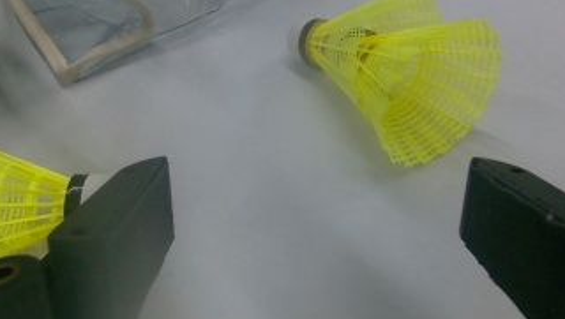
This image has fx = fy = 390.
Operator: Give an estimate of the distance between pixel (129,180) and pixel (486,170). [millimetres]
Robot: 82 millimeters
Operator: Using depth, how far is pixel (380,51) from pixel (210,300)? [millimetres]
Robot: 124 millimeters
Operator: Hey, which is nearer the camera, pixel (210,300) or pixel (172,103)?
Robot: Pixel (210,300)
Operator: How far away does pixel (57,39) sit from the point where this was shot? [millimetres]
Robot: 278 millimeters
